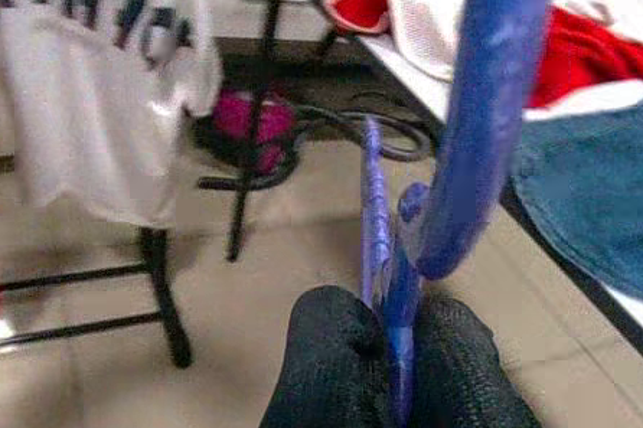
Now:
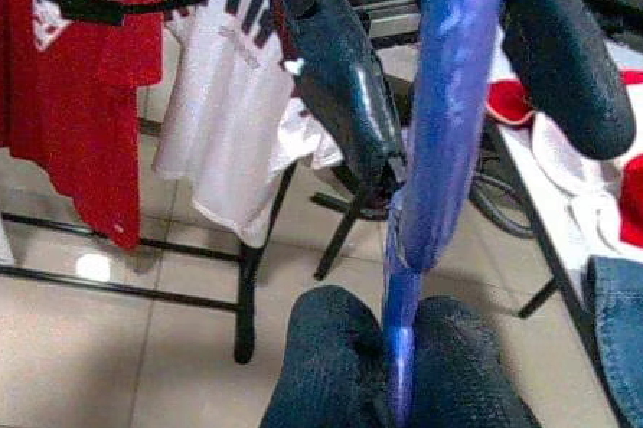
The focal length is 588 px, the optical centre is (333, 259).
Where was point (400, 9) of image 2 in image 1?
out of view
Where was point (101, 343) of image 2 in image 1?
[28, 400]
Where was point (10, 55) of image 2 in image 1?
out of view
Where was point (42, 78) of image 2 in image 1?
out of view
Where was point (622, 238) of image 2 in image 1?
hidden
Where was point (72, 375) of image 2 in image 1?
out of view
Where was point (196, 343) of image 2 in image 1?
[131, 365]
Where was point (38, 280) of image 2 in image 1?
out of view
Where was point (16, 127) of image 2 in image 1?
out of view
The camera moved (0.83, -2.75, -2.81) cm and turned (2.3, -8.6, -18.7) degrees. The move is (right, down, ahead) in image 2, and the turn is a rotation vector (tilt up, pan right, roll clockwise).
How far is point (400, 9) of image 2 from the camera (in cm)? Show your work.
In image 1: out of view, so can't triangulate
Depth ≈ 18.5 cm
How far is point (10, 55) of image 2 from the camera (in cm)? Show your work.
In image 1: out of view, so can't triangulate
Depth ≈ 83.2 cm
